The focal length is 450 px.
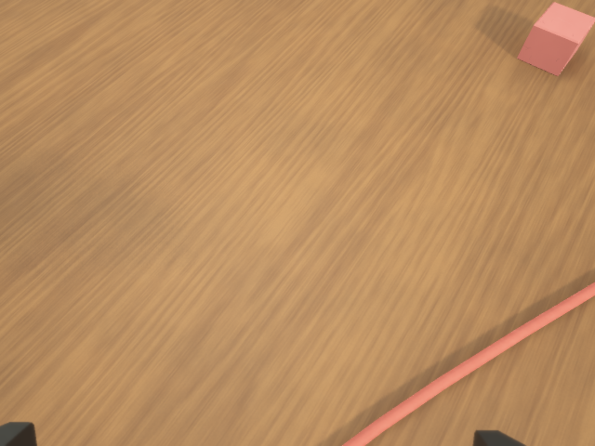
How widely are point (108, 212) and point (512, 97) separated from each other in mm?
287

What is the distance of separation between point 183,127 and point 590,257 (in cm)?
26.4

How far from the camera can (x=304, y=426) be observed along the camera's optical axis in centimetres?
20.8

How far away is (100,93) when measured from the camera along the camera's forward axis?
0.323 metres

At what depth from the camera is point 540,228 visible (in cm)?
26.4

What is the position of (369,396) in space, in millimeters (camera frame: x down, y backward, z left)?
(84, -215, -35)

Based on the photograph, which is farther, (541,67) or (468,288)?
(541,67)

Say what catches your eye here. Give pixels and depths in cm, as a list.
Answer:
- block (555, 38): 31.4 cm

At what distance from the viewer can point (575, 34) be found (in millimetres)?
311

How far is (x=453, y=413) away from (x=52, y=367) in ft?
0.646

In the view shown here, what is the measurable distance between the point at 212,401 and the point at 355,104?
0.215 meters

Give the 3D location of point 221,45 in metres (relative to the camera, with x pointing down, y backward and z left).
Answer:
(-0.139, -0.350, 0.060)

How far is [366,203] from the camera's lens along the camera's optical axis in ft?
0.897

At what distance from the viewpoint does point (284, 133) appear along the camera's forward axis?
0.303 meters

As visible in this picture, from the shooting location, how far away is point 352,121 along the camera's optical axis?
309mm

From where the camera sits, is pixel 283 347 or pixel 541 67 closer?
pixel 283 347

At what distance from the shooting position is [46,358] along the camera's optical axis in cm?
22.4

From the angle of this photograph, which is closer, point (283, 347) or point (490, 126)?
point (283, 347)
